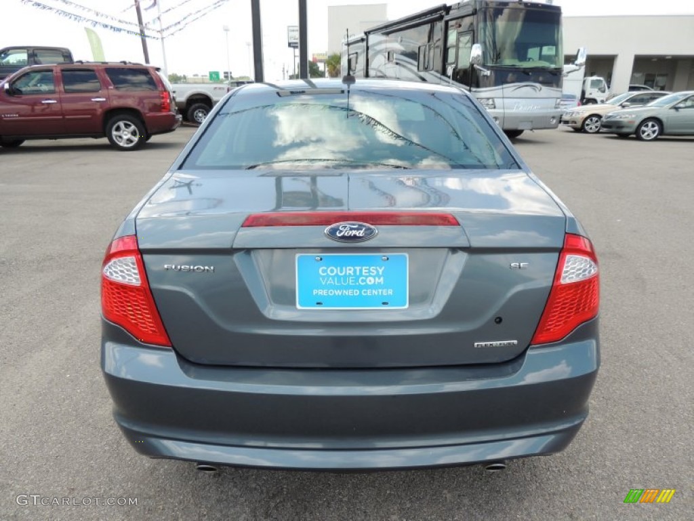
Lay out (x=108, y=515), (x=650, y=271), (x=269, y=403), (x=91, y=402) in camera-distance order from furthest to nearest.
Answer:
(x=650, y=271), (x=91, y=402), (x=108, y=515), (x=269, y=403)

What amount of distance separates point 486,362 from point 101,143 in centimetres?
1526

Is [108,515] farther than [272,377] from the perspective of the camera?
Yes

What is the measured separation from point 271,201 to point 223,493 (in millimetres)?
1239

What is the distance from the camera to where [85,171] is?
32.6 ft

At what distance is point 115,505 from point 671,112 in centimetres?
1872

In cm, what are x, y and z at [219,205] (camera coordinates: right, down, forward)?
(-45, -19, 187)

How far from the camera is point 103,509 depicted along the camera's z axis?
6.89 ft

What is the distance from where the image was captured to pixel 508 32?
1291 cm

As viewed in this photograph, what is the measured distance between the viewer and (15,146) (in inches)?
544

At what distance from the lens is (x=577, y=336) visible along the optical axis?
1815 millimetres

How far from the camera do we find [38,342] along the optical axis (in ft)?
11.2

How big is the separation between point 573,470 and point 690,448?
62 centimetres

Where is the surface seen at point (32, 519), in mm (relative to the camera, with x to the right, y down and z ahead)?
(-1227, 1008, 2055)

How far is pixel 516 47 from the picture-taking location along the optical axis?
1314cm

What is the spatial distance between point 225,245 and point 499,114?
13151mm

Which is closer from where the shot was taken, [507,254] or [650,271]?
[507,254]

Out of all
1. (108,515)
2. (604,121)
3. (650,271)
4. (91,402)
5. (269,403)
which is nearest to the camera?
(269,403)

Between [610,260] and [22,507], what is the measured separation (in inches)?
194

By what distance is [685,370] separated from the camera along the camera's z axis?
10.2 feet

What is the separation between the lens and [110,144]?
14.1 metres

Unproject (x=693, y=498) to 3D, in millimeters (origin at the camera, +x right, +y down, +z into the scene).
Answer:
(1412, 970, 2146)

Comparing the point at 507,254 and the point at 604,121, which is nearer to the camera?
the point at 507,254
